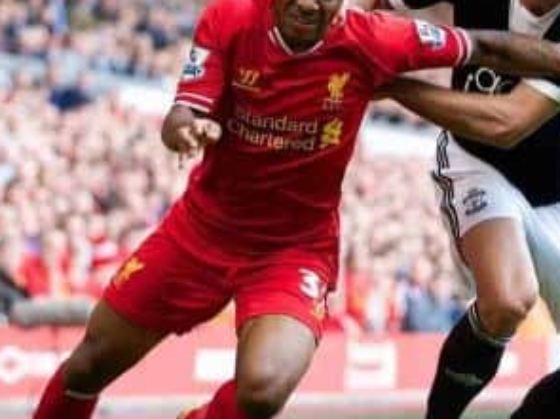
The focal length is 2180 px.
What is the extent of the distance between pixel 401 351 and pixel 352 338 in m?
0.81

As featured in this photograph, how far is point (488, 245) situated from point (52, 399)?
170cm

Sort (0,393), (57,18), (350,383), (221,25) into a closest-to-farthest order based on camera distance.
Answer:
1. (221,25)
2. (0,393)
3. (350,383)
4. (57,18)

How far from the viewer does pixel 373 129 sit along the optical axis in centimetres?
2766

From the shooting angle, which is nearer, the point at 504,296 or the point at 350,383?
the point at 504,296

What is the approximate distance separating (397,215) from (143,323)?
15.8 m

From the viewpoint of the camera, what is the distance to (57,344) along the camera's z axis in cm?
1728

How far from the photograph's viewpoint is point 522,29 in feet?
26.6

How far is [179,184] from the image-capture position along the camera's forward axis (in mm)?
20160

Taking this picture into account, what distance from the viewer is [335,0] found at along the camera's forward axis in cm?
723

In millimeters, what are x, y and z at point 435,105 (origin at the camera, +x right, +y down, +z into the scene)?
(540, -362, 7567)

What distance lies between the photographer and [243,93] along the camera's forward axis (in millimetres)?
7423

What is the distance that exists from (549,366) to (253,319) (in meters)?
15.4

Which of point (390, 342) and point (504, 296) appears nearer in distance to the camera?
point (504, 296)

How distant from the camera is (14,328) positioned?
16.8 metres

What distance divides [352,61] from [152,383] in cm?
1090

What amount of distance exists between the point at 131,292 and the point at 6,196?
10362mm

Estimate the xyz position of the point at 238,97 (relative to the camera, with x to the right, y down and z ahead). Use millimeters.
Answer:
(-142, -382, 7450)

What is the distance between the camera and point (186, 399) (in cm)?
1831

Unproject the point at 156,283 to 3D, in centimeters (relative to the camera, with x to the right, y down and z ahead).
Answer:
(-43, 26, 771)

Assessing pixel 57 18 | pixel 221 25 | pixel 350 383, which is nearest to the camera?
pixel 221 25

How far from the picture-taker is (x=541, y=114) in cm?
770
